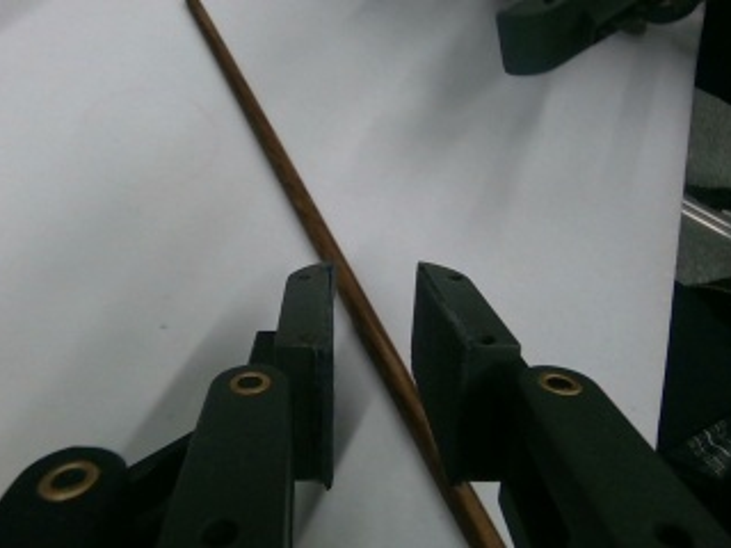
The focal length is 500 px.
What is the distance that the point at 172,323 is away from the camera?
0.122 m

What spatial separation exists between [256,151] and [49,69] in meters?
0.069

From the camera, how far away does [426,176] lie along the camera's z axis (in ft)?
0.546

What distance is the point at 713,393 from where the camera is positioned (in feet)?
0.878

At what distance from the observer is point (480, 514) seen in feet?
0.394

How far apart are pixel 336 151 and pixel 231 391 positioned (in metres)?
0.111

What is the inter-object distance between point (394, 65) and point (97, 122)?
4.20 inches

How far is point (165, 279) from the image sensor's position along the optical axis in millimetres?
127

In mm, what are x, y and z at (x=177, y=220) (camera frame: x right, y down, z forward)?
(-53, -15, 135)

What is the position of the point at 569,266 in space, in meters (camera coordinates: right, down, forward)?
(0.066, -0.003, 0.165)

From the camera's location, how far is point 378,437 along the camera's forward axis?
0.405ft

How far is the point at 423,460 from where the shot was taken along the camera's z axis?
124mm

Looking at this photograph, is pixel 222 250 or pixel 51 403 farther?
pixel 222 250

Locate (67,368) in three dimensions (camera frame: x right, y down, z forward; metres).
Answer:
(-0.070, 0.022, 0.111)

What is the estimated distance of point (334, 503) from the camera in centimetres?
11.4

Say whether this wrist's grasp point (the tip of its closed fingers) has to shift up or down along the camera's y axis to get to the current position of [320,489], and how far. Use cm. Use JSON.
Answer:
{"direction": "down", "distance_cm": 4.3}

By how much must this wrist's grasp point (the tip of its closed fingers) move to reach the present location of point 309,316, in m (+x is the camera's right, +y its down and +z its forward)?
(-0.011, -0.001, -0.033)

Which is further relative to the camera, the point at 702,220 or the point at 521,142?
the point at 702,220

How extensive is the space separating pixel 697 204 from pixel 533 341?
3.999 ft

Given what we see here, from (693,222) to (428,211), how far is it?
1.172m

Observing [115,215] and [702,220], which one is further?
[702,220]

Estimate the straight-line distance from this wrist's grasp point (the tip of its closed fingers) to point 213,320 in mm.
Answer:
43

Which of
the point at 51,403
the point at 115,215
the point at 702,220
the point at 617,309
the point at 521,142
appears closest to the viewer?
the point at 51,403

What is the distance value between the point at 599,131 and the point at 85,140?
0.605ft

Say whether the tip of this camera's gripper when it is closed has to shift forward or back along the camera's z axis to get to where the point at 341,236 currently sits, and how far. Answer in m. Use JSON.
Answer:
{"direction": "forward", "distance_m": 0.033}

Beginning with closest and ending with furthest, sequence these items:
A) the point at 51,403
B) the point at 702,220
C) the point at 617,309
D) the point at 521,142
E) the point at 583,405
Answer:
the point at 583,405
the point at 51,403
the point at 617,309
the point at 521,142
the point at 702,220

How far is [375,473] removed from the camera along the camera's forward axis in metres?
0.119
